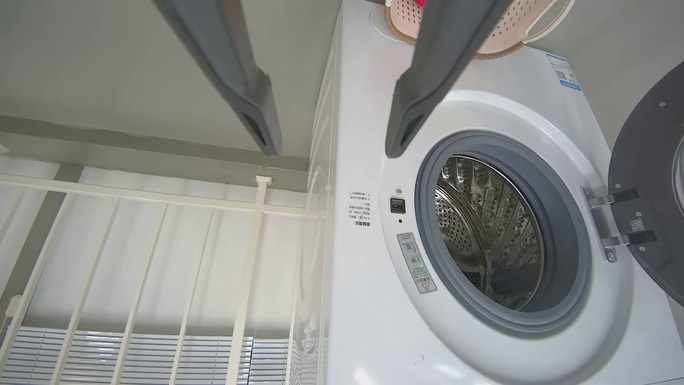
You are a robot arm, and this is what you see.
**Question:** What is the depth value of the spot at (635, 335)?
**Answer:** 14.9 inches

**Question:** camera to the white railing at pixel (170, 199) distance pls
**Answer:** 42.9 inches

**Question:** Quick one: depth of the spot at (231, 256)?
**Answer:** 44.8 inches

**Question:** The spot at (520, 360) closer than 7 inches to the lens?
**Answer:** no

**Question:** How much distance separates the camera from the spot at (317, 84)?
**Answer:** 29.5 inches

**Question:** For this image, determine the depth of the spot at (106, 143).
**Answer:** 40.8 inches

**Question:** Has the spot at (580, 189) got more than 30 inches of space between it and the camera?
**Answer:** no

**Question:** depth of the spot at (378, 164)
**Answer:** 14.8 inches

